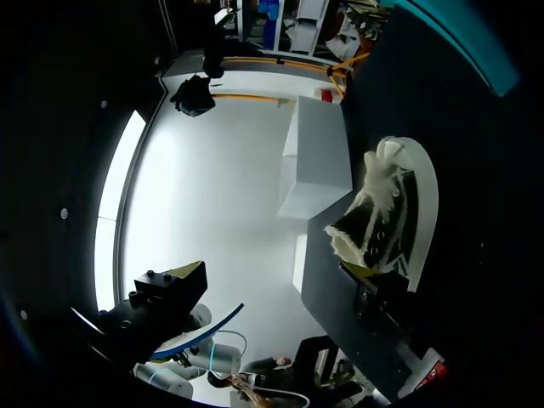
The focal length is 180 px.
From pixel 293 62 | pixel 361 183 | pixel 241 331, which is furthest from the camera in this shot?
pixel 293 62

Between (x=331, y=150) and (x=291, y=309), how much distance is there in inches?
62.13

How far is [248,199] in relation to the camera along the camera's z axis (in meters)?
1.68

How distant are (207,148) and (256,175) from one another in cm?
61.8

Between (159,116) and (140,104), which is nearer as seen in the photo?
(140,104)

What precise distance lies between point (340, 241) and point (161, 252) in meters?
1.82

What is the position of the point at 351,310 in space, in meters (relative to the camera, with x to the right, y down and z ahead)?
(0.165, 0.228, 0.301)

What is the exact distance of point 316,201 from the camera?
49.6 centimetres

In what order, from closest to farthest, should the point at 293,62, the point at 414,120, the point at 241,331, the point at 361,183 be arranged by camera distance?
the point at 414,120, the point at 361,183, the point at 241,331, the point at 293,62

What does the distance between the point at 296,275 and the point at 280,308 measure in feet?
1.28

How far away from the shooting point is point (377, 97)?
279mm

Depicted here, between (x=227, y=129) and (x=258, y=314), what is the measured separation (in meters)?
1.93

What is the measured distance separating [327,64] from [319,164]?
7.349 feet

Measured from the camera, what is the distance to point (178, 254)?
4.999 ft

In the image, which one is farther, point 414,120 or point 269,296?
point 269,296

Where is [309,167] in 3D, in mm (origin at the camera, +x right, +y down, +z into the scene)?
(84, -80, 398)

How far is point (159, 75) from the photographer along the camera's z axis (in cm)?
159.5

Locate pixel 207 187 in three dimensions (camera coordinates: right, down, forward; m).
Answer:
(-0.637, -0.143, 1.680)

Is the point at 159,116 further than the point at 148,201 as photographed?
Yes

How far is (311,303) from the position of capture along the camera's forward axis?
0.56m

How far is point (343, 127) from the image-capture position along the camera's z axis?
1.475 ft

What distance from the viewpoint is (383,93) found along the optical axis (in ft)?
0.84

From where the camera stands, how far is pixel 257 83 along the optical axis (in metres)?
1.91
